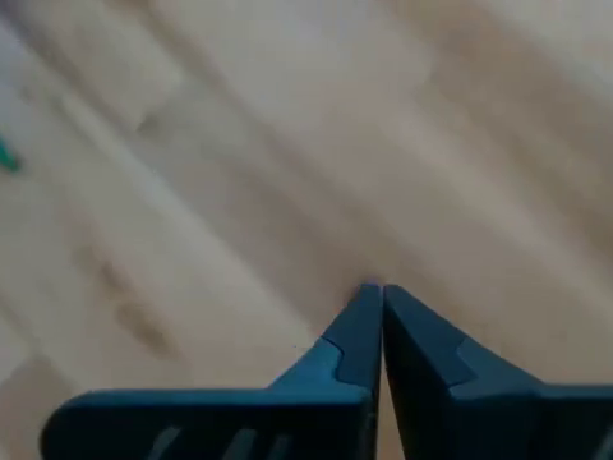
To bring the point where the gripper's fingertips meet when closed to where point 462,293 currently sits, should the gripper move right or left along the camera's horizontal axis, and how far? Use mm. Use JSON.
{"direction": "right", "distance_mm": 45}

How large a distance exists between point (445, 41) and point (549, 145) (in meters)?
0.067

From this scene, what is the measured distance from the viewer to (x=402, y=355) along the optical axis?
3.09 inches

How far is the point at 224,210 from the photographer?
0.193m

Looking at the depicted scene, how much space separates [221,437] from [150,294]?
169 millimetres

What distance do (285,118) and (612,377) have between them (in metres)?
0.176

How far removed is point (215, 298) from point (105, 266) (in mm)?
55

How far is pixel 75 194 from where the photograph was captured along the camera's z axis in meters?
0.208

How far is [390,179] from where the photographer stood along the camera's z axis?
181 millimetres

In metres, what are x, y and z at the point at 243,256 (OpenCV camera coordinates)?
(-0.028, 0.012, 0.188)

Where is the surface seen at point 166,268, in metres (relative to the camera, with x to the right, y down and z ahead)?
(-0.063, 0.018, 0.194)

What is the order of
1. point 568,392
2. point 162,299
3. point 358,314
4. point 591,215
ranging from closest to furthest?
point 568,392, point 358,314, point 591,215, point 162,299

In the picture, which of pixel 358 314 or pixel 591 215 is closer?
pixel 358 314

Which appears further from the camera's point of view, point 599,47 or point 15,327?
point 15,327

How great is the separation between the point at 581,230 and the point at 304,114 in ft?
0.430

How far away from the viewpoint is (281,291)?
18.2 centimetres

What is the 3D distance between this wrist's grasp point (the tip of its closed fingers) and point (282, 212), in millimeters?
90

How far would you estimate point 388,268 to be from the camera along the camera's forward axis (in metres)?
0.175

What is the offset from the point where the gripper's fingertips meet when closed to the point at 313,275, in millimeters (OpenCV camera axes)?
(-17, 1, 73)

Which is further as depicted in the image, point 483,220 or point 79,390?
point 79,390

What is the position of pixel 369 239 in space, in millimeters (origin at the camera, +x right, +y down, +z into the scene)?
(28, 4, 179)

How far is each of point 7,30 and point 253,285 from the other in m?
0.190

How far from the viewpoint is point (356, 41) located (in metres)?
0.194

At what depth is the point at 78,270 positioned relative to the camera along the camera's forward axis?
0.201 meters

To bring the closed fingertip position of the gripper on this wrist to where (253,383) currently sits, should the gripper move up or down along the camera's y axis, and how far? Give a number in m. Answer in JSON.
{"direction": "down", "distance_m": 0.047}

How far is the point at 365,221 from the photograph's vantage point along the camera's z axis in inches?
7.09

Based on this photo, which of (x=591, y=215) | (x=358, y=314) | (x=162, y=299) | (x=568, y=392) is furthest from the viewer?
(x=162, y=299)
